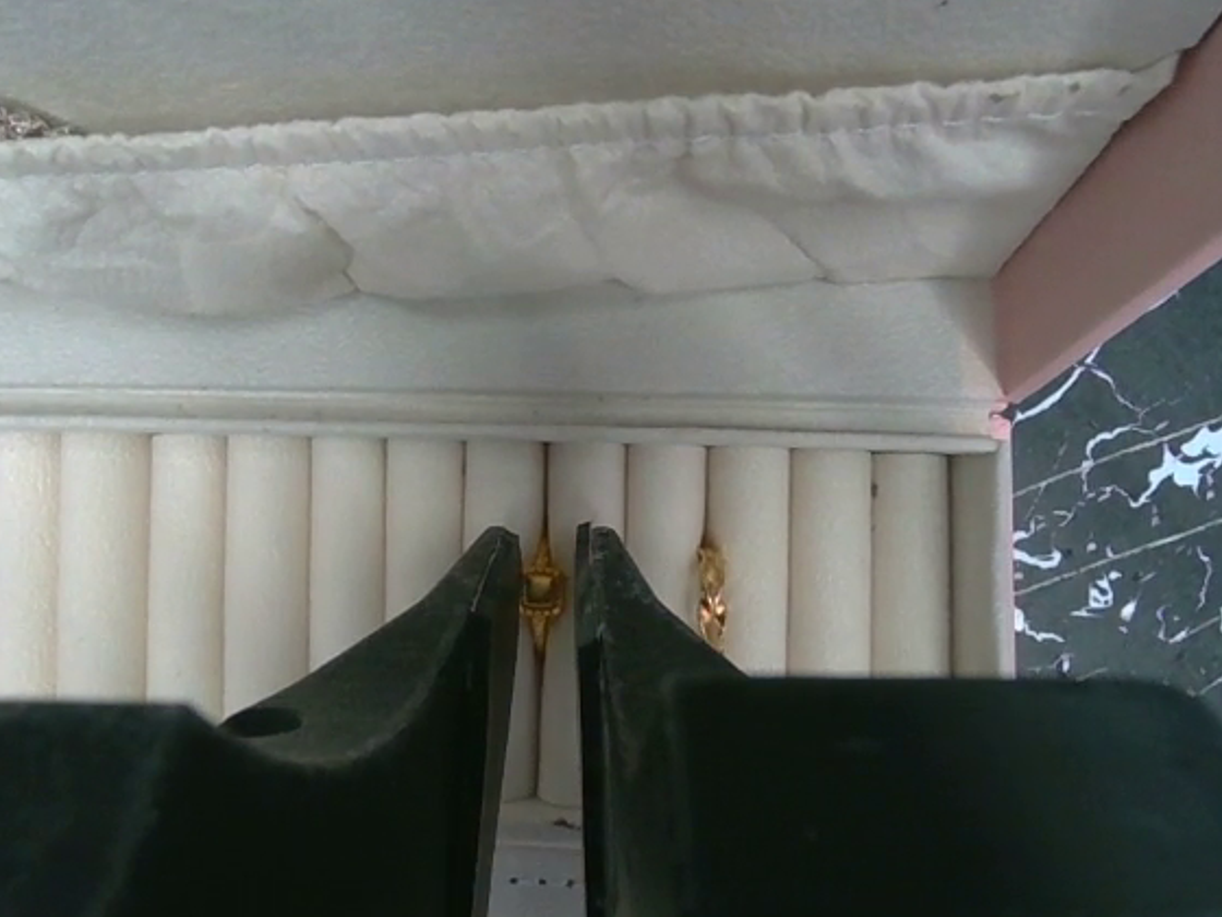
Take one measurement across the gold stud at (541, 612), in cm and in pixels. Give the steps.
Real size ≈ 1.6 cm
Edge pixels: (536, 648), (551, 549)
Size in the image = √((551 − 536)² + (648 − 549)²) = 100 px
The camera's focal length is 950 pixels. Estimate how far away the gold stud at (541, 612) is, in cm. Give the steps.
Depth = focal length × real size ÷ size in the image = 950 × 1.6 ÷ 100 = 15.2 cm
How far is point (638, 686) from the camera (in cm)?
8.1
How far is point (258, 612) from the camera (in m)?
0.158
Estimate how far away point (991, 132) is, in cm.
10.0
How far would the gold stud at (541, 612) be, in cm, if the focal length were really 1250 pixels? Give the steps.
Depth = focal length × real size ÷ size in the image = 1250 × 1.6 ÷ 100 = 20.0 cm
